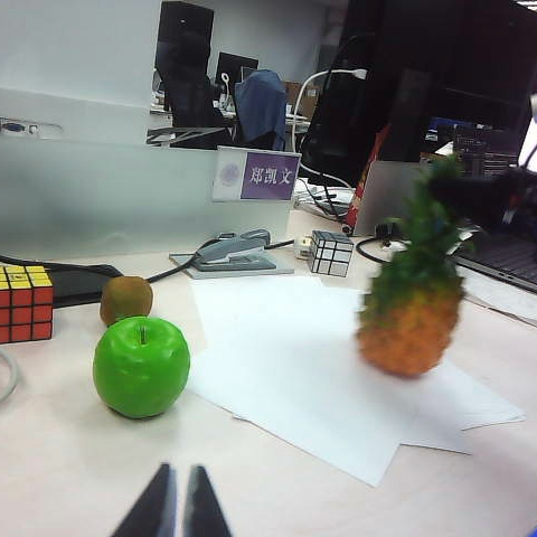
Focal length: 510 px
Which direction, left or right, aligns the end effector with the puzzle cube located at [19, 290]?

left

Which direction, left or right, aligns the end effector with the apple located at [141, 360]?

left

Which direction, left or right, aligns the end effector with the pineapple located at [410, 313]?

right

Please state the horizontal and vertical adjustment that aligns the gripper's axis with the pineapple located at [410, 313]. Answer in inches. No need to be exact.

7 right, 8 down

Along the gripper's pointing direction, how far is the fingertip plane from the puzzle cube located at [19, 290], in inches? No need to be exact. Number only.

13

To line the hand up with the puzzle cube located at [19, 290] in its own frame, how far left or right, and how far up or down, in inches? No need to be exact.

8 left, 7 down

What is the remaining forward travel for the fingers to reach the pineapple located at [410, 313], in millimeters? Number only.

353

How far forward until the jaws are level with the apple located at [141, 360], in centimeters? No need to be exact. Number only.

24

